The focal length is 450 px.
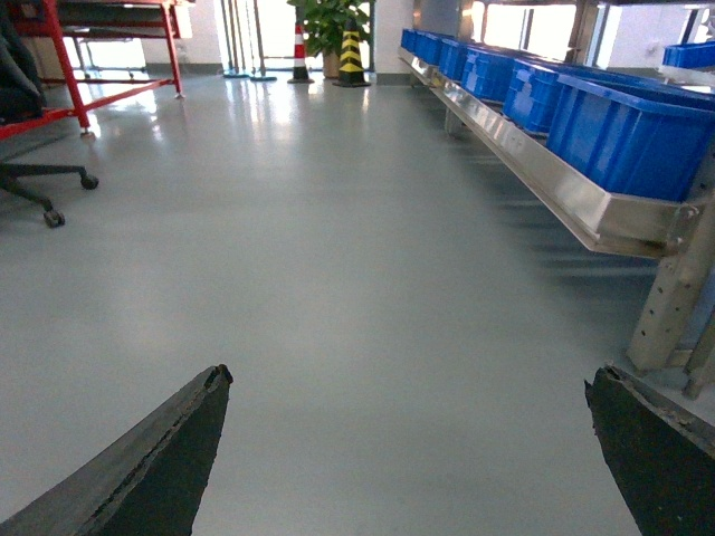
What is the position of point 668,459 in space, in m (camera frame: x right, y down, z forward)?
(0.052, 0.031, 0.076)

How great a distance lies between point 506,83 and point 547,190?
722 mm

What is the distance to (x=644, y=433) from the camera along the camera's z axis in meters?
0.081

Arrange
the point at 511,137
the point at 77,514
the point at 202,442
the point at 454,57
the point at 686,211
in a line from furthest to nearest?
1. the point at 454,57
2. the point at 511,137
3. the point at 686,211
4. the point at 202,442
5. the point at 77,514

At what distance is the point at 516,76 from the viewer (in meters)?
1.308

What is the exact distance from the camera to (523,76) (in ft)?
4.137

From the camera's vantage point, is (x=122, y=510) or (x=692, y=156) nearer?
(x=122, y=510)

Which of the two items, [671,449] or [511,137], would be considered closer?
[671,449]

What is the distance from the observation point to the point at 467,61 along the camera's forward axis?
171.8cm

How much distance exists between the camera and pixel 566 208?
2.956ft

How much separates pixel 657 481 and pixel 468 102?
1714 mm

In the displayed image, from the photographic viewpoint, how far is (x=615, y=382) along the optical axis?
0.089m

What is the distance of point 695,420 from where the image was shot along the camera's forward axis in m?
0.079

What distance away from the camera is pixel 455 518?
64.9 centimetres

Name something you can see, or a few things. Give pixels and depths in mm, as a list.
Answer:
- steel rack (559, 184): 938 mm

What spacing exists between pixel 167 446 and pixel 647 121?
34.68 inches

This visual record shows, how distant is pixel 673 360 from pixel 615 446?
99.5 cm

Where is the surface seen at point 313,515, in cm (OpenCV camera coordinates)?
(-7.6, 35.2, 65.4)
